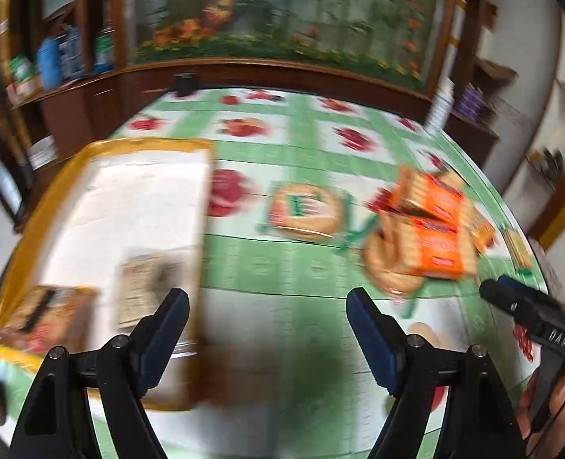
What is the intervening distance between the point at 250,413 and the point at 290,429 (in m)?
0.030

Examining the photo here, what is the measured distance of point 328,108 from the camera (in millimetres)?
523

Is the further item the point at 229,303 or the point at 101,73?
the point at 101,73

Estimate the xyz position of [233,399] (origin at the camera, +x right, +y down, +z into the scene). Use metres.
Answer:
(-0.031, 0.118, 0.137)

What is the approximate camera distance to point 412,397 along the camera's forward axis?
4.8 centimetres

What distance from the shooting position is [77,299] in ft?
0.448

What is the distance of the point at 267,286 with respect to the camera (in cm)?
20.4

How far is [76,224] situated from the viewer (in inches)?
8.20

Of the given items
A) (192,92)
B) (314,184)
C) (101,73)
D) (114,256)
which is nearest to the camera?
(114,256)

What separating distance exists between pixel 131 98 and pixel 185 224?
1.328 meters

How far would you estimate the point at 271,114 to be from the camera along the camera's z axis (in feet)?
1.485

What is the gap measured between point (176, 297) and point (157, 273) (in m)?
0.071

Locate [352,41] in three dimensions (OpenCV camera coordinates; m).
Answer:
(0.395, -0.990, 0.984)

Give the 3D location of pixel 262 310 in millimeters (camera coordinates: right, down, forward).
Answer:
(-16, 65, 188)

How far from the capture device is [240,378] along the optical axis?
0.149 m

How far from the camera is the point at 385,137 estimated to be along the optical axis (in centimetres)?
46.3

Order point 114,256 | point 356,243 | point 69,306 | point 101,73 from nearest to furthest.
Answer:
point 69,306 → point 114,256 → point 356,243 → point 101,73

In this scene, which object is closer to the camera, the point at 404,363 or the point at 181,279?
the point at 404,363

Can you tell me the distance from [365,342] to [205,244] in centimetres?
17.7

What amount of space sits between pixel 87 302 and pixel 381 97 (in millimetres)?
1452

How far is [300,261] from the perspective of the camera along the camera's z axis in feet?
0.741

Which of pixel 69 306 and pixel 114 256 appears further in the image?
pixel 114 256

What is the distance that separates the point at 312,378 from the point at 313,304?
63mm
